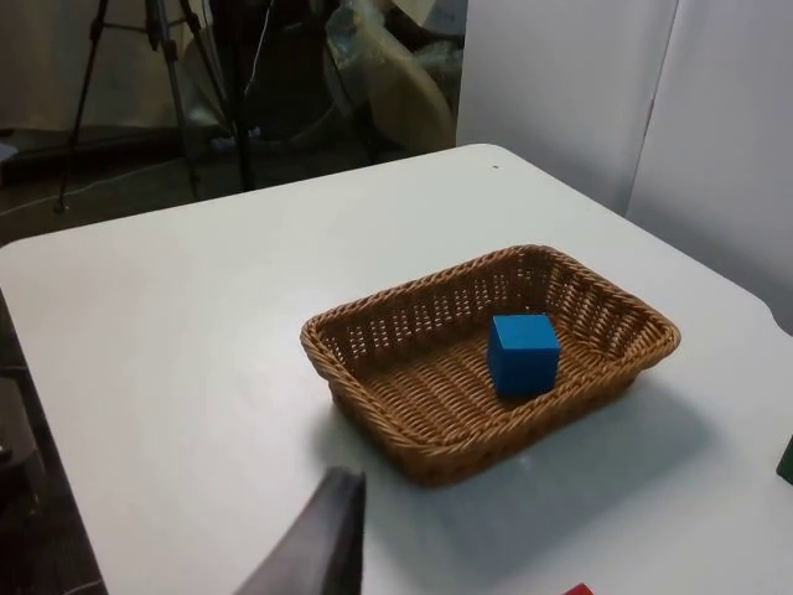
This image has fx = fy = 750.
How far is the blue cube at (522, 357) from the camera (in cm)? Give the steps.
True size ≈ 6.2 cm
Opposite edges: (487, 357), (558, 357)
Apparent size = 558 - 487 = 71 px
Distance = focal length × true size / apparent size = 750 × 6.2 / 71 = 65.5 cm
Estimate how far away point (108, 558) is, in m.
0.523
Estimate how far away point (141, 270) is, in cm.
81.2
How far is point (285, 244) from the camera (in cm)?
87.0
